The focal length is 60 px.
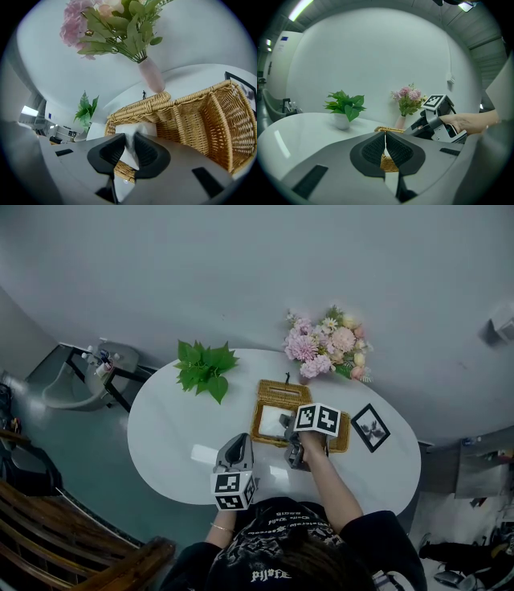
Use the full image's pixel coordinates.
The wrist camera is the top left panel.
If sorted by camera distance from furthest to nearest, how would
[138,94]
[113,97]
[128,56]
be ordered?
[113,97], [138,94], [128,56]

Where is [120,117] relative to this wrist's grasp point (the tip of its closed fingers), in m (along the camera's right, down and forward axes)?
(-0.016, -0.017, 0.046)

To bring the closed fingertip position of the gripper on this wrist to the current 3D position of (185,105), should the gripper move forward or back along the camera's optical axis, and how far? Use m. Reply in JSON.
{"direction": "back", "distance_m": 0.019}

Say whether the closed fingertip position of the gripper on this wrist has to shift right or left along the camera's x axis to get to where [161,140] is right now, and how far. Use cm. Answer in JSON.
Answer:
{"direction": "right", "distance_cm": 5.3}

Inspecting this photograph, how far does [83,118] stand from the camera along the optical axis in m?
0.23

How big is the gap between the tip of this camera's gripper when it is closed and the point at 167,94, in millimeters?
109

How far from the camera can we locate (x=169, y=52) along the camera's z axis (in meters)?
0.17

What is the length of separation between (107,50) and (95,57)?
0.18 metres

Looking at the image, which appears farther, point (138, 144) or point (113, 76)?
point (113, 76)

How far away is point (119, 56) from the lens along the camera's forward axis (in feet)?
0.70

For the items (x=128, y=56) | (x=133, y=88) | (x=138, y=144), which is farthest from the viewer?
(x=133, y=88)

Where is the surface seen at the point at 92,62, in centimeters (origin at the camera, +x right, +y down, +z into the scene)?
(-18.2, -20.0, 23.6)

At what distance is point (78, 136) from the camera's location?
31.73 inches

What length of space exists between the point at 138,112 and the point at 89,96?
0.52 metres

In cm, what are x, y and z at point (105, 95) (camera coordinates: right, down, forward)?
(-18.8, -6.4, 43.8)

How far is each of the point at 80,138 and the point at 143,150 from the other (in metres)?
1.16

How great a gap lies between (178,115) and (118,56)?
11.09 inches

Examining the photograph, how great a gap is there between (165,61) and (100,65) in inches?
11.68

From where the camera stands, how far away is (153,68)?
0.15 meters

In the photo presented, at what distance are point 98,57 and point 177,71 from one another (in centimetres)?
35.1

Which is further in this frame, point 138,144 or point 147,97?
point 147,97

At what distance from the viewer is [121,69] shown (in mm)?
263

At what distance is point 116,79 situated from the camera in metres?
0.32

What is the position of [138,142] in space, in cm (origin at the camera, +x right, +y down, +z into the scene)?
(1.4, 6.6, 9.2)

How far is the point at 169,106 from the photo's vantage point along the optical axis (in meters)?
0.09

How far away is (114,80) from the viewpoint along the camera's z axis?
0.33 metres
